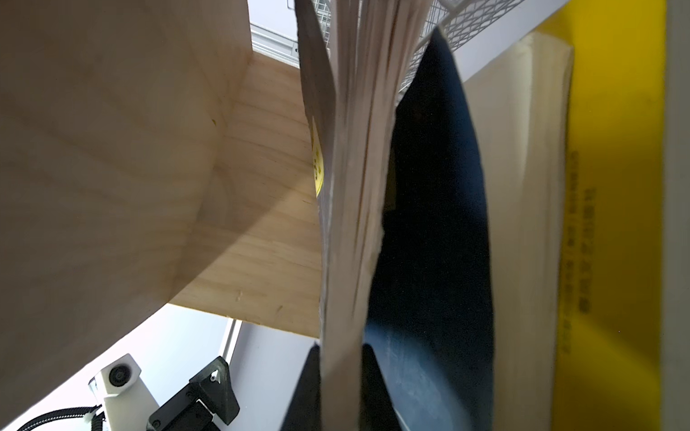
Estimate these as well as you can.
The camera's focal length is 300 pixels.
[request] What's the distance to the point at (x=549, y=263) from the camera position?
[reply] Close to 7.8 cm.
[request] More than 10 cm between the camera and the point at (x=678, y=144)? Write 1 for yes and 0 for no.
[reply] 0
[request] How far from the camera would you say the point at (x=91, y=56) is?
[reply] About 7.8 cm from the camera.
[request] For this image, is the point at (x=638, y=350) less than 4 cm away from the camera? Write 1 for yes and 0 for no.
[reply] 0
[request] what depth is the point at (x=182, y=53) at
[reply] It's 12.8 cm away.
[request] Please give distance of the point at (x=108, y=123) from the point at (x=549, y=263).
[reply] They're about 13.4 cm apart.
